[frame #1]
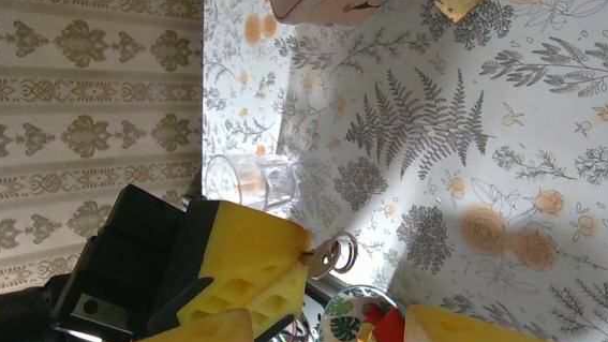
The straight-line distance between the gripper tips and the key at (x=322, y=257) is 8 cm.
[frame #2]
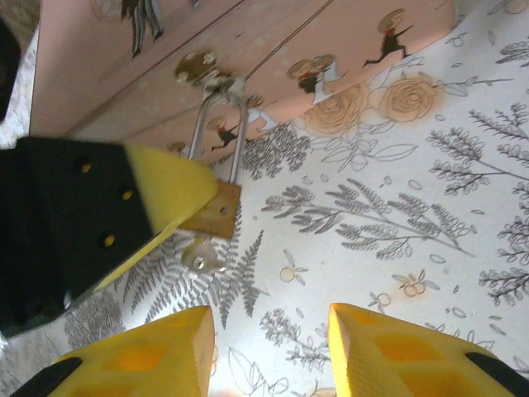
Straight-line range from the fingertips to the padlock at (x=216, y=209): 6 cm.
